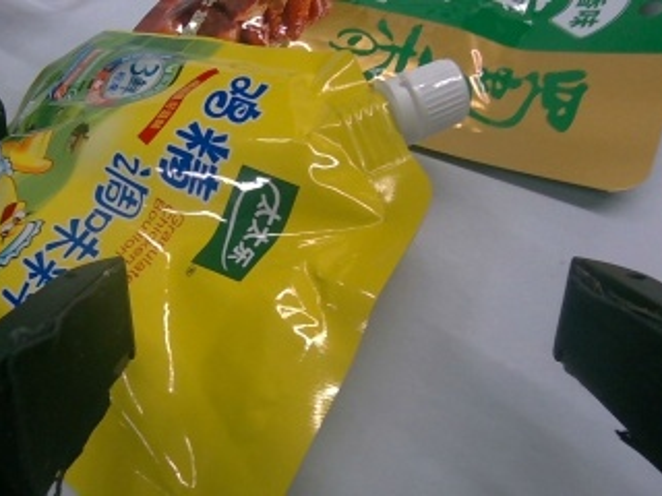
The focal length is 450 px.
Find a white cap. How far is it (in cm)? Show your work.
Location: (427, 91)
Edge pixels: (414, 69), (442, 129)
Size in pixels = √((442 - 414)² + (129 - 69)²) = 66 px
Actual size ≈ 2.1 cm
Distance from the camera = focal length · actual size / size in pixels = 450 · 2.1 / 66 = 14.3 cm
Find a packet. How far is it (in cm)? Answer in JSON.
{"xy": [201, 158], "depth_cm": 13.0}
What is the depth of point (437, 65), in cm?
14.3
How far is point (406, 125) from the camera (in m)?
0.140
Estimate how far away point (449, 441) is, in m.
0.118
